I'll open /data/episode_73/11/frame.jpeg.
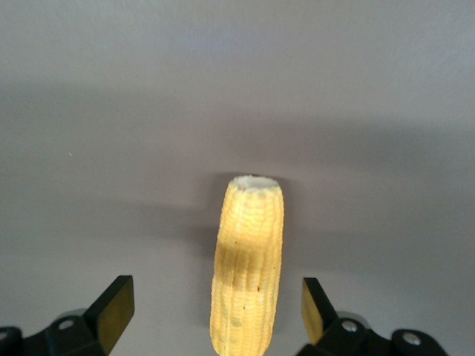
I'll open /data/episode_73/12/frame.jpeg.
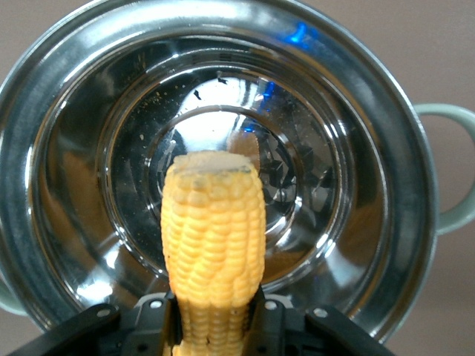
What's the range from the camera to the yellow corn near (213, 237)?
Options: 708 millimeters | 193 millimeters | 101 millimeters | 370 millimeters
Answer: 101 millimeters
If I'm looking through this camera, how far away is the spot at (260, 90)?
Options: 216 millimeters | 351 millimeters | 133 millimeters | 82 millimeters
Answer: 216 millimeters
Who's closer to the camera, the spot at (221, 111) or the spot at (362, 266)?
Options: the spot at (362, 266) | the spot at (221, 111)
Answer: the spot at (362, 266)
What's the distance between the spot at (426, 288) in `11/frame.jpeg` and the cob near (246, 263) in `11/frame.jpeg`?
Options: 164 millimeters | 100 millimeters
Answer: 164 millimeters
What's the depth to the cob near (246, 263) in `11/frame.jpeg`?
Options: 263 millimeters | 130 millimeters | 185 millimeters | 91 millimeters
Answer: 185 millimeters
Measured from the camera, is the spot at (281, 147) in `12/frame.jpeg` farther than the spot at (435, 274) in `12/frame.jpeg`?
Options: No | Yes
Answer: No
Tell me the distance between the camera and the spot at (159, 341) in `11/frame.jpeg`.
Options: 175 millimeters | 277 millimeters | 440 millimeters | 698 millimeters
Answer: 277 millimeters
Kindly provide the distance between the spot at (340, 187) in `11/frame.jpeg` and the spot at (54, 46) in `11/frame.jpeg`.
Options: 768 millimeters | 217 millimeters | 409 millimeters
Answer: 217 millimeters
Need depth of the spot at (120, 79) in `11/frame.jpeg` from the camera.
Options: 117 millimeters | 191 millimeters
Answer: 191 millimeters
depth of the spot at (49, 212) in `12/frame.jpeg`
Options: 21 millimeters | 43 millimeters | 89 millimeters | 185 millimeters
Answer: 185 millimeters
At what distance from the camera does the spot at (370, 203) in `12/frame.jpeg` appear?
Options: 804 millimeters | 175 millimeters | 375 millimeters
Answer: 175 millimeters
